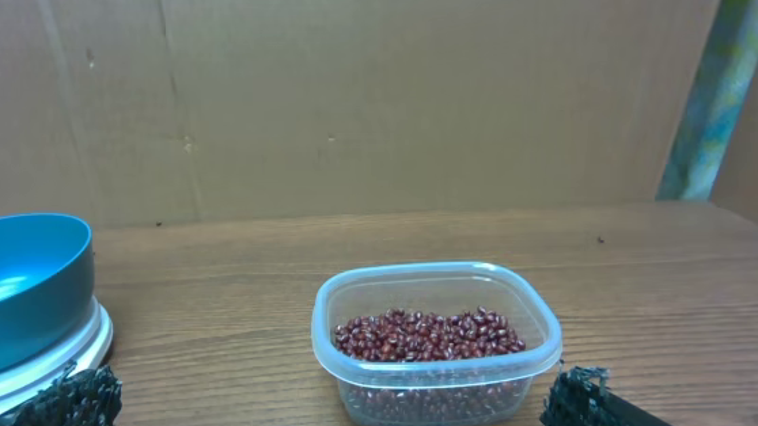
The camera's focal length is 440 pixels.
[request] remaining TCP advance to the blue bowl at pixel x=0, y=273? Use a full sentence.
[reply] To be level with the blue bowl at pixel x=0, y=273, the gripper must still advance 27.2 centimetres.
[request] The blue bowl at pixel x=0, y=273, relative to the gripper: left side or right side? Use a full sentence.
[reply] From the hand's current position, the blue bowl at pixel x=0, y=273 is to the left.
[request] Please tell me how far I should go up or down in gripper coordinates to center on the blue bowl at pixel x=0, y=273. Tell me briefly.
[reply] Shift 12.7 centimetres down.
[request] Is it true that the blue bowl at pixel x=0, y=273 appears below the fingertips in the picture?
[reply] No.
